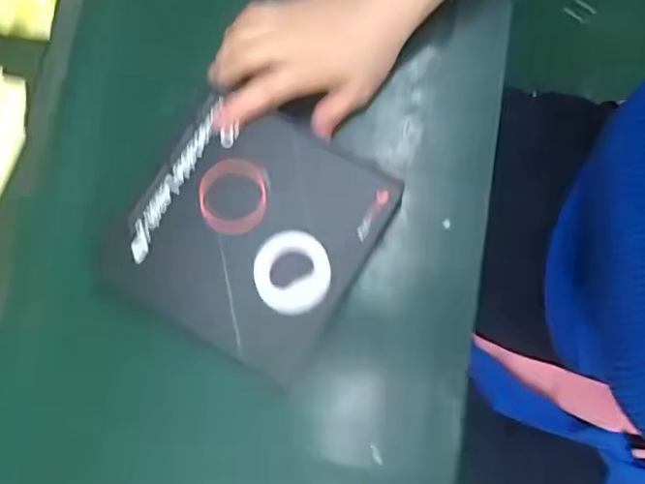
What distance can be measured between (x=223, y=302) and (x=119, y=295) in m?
0.065

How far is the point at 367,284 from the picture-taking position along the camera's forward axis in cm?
45.3

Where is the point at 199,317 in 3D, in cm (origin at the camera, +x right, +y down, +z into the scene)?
(-7.9, 4.9, 37.8)

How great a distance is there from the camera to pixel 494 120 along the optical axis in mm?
432

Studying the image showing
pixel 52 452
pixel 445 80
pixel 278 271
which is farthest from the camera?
pixel 52 452

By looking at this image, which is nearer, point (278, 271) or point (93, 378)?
point (278, 271)

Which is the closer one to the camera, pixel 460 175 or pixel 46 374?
pixel 460 175

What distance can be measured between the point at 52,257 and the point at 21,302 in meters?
0.048

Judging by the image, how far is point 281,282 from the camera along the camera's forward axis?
1.200 ft

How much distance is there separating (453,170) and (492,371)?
171 mm

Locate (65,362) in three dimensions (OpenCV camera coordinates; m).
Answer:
(-0.233, 0.109, 0.535)

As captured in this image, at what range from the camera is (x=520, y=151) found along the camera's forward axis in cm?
54.3

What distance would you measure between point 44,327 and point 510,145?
459mm

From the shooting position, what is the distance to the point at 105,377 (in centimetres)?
54.3

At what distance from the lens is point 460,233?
1.490 ft

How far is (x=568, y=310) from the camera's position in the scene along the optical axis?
0.444 m

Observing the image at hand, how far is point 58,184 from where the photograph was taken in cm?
54.0

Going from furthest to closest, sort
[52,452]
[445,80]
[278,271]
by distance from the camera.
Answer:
[52,452] → [445,80] → [278,271]

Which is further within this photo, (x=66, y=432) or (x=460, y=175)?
(x=66, y=432)

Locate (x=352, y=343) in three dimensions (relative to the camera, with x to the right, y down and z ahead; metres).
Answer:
(0.022, 0.076, 0.444)

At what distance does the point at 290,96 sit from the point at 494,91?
0.492 ft

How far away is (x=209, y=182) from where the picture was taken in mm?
382

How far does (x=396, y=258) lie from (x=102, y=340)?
291mm
